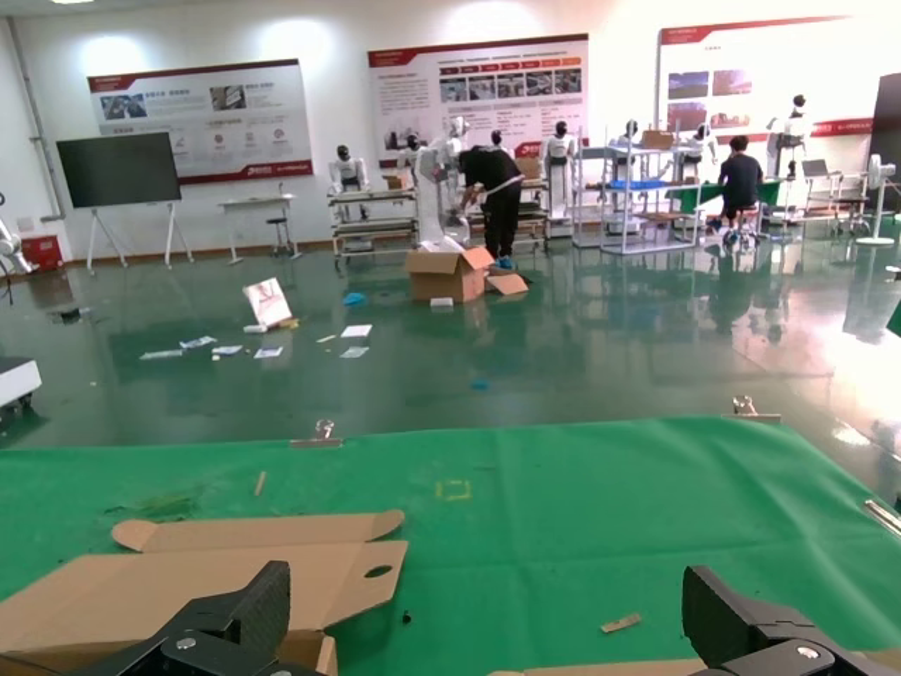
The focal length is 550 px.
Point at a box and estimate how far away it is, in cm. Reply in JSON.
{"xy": [439, 273], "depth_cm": 450.0}
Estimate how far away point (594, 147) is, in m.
6.095
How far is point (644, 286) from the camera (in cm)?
485.6
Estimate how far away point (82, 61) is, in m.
5.681
